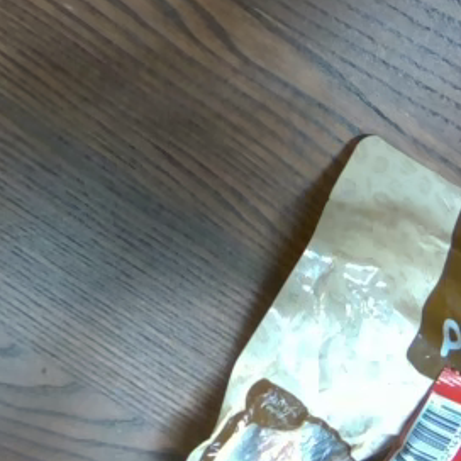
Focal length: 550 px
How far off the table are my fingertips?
~11.5cm
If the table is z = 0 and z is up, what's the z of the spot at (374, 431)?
~2.9cm
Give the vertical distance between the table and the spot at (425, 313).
~2.2cm
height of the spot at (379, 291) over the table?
~1.9cm
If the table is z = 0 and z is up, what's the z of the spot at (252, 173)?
~0.0cm
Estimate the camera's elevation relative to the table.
~19.4cm
